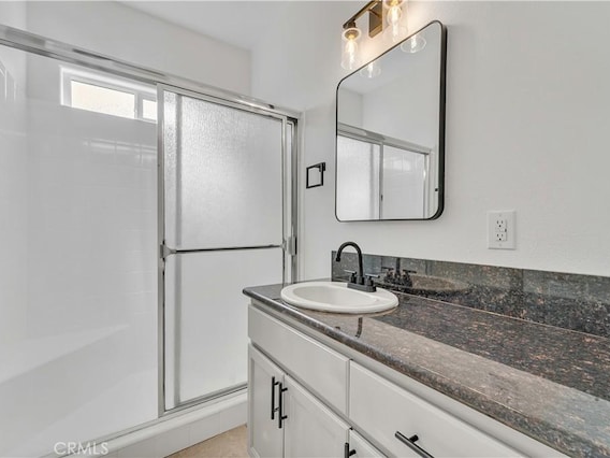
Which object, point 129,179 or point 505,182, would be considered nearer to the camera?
point 505,182

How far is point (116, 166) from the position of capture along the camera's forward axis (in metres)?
1.99

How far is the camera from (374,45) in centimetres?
145

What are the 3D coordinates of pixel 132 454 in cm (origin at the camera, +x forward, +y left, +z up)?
(145, 85, -111)

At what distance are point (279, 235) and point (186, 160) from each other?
0.74 meters

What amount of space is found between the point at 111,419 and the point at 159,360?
43 centimetres

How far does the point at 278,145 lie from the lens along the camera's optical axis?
6.54ft

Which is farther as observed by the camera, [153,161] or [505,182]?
[153,161]

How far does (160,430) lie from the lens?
1.52 metres

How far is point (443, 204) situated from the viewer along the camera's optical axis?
3.75 ft

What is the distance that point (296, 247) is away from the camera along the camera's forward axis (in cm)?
203

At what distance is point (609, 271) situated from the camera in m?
0.76

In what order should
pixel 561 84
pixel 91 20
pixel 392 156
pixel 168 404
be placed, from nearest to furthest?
pixel 561 84, pixel 392 156, pixel 168 404, pixel 91 20

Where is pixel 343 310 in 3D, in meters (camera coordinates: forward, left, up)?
(0.97, -0.13, -0.27)

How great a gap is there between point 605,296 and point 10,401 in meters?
2.45

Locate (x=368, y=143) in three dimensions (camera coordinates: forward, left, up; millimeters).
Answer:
(1489, -323, 432)

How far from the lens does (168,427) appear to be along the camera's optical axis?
1.54m

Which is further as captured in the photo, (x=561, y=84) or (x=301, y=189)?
(x=301, y=189)

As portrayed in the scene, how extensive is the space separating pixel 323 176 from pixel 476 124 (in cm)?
91

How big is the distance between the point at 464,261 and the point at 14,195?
84.7 inches

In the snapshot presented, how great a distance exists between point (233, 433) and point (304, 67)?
2314 millimetres

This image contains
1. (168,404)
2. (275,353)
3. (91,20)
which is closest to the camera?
(275,353)

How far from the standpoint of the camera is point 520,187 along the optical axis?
0.94 meters
